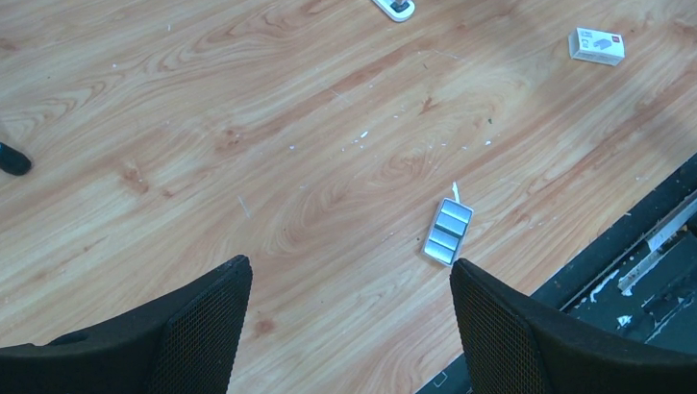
Looking at this photo, what's the depth of the staples at pixel (448, 232), in millimeters?

about 370 millimeters

Distance from camera: which is greater, the point at (170, 366) or the small white box at pixel (596, 45)?

the small white box at pixel (596, 45)

Camera distance of the point at (668, 63), in millimeters?

about 482 millimeters

I want to know how far the point at (526, 204) is from the camera. Give it in millimeters.

about 401 millimeters

What distance is the point at (287, 64) from the camera at, in millimeters?

about 416 millimeters

